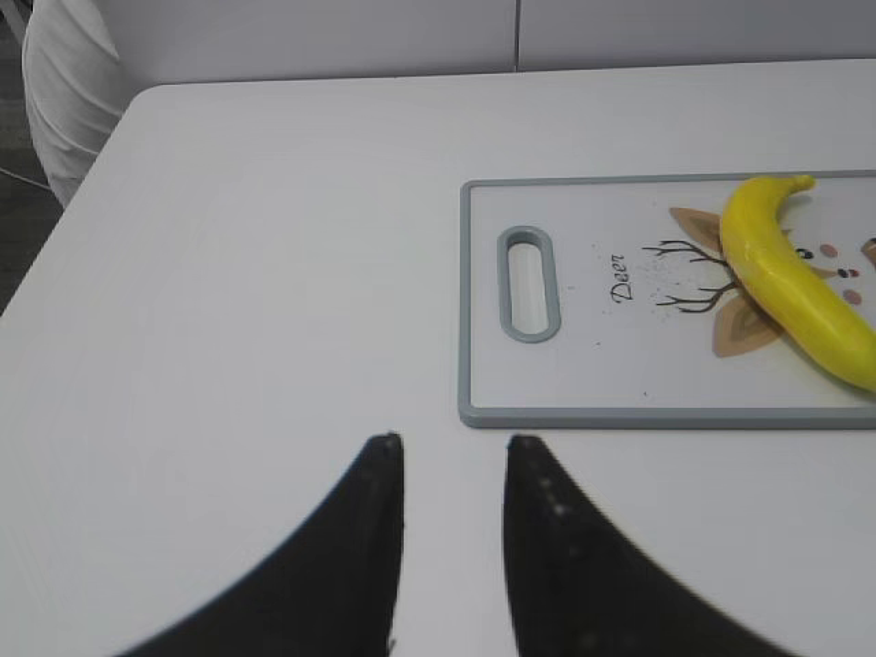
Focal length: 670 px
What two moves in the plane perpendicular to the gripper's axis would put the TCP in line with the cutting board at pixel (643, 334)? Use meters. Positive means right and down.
[0.125, 0.094]
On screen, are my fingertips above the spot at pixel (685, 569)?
yes
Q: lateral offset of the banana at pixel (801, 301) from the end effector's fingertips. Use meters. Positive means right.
0.211
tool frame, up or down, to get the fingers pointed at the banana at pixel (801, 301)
down
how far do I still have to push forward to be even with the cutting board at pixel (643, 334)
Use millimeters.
297
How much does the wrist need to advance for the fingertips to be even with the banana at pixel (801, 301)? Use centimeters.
28.1
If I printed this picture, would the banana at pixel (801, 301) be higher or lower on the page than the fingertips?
higher
